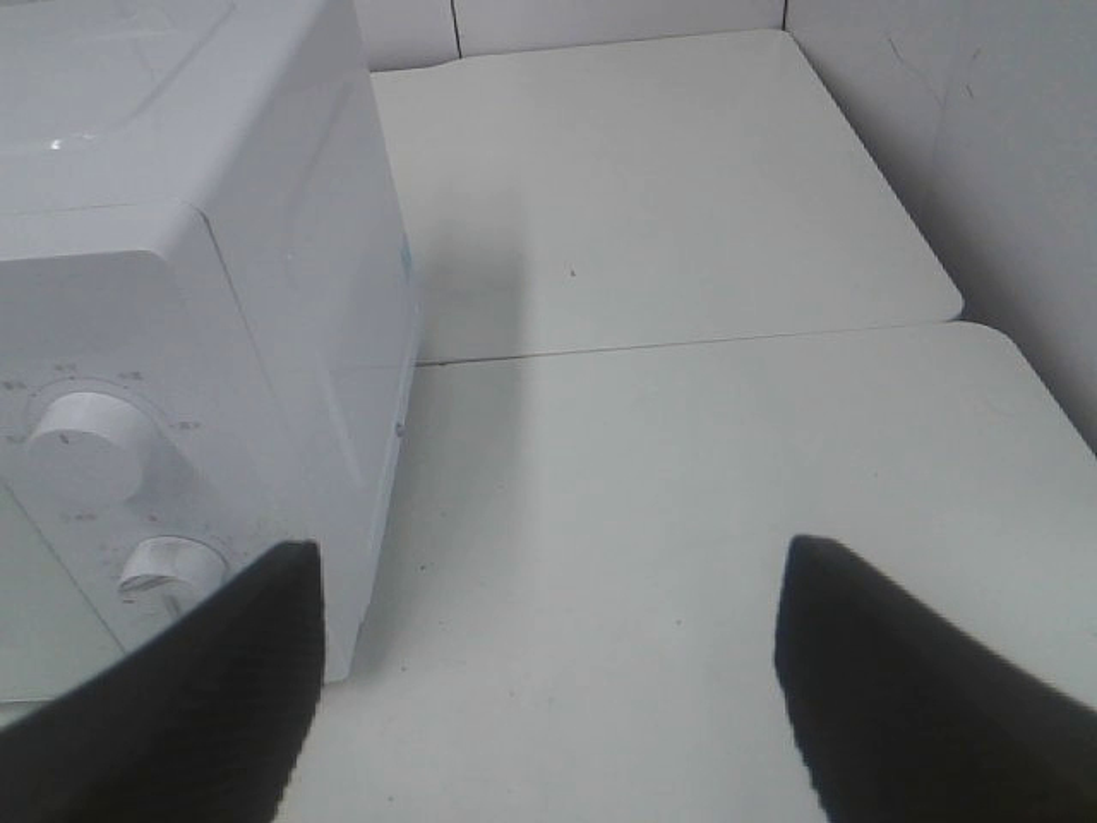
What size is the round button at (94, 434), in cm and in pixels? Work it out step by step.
Actual size ≈ 3.9 cm
Edge pixels: (73, 500), (107, 396)
Size in the image = √((107 - 73)² + (500 - 396)²) = 109 px
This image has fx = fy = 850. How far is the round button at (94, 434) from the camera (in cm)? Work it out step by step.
Depth = focal length × actual size / size in the image = 850 × 3.9 / 109 = 30.4 cm
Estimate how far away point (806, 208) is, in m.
0.724
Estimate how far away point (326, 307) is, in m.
0.399
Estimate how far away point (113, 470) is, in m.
0.285
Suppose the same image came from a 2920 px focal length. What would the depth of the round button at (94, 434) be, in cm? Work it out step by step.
Depth = focal length × actual size / size in the image = 2920 × 3.9 / 109 = 104.5 cm
